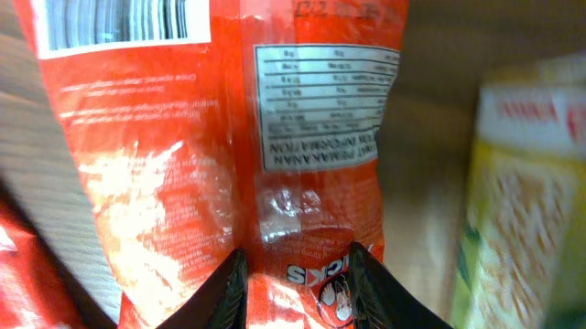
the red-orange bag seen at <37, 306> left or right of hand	left
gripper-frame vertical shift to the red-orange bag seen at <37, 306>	down: 1.0 inches
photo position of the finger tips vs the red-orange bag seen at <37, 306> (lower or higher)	higher
